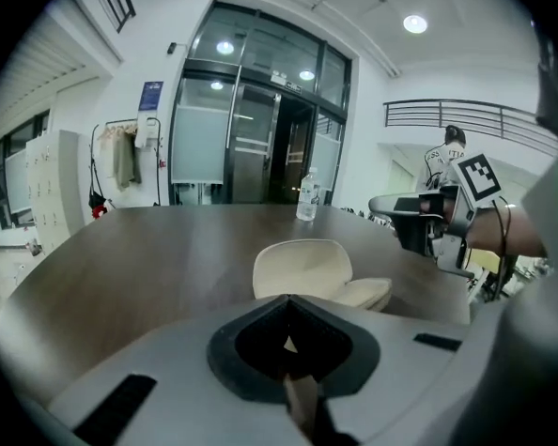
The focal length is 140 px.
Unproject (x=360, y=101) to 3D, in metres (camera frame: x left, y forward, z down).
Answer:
(-1.854, 2.411, -2.837)

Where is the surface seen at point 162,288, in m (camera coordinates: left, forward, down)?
(0.167, 0.162, 0.094)

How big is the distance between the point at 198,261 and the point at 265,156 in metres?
2.591

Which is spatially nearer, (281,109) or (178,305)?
(178,305)

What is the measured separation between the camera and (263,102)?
2082 mm

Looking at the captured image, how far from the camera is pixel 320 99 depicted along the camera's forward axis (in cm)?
230.8

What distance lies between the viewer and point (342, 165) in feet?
9.882

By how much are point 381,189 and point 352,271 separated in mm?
4725

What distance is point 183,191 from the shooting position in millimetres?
2218

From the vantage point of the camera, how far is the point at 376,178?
3445 millimetres

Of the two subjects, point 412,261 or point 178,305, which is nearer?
point 178,305

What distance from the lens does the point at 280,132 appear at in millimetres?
2745

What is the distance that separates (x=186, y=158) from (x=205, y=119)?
0.695m

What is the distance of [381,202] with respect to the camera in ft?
0.632

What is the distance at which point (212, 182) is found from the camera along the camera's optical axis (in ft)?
7.515

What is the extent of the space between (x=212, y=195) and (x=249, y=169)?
817 millimetres

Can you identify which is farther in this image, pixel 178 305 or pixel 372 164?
pixel 372 164

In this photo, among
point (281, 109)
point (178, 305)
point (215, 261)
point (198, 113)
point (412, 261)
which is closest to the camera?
point (178, 305)

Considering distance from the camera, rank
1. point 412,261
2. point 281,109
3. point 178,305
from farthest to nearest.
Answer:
1. point 281,109
2. point 412,261
3. point 178,305

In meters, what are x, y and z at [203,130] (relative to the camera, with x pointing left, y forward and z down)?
(1.232, 1.925, -1.488)

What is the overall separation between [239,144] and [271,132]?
24.72 inches

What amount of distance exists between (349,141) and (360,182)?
1.063 m

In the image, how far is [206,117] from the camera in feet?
6.098
